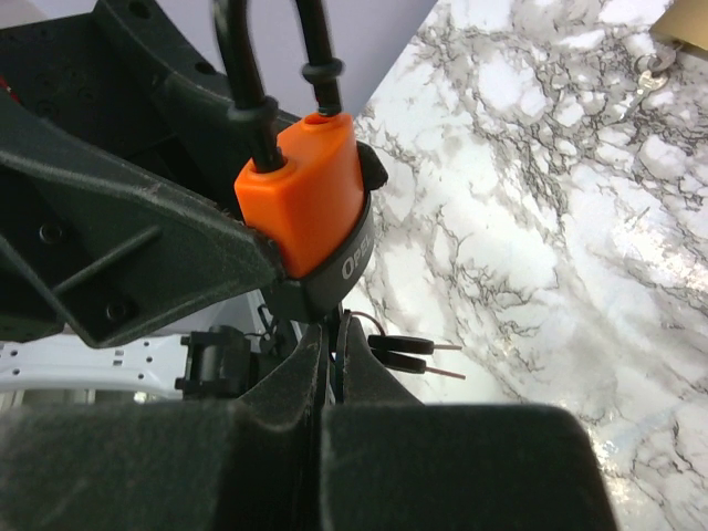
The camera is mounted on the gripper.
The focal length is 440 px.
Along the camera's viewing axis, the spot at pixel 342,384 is 8.7 cm out.
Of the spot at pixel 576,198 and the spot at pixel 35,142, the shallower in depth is the spot at pixel 35,142.
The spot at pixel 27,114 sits 11.8 cm from the camera.
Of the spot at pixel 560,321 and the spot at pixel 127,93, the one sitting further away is the spot at pixel 560,321.
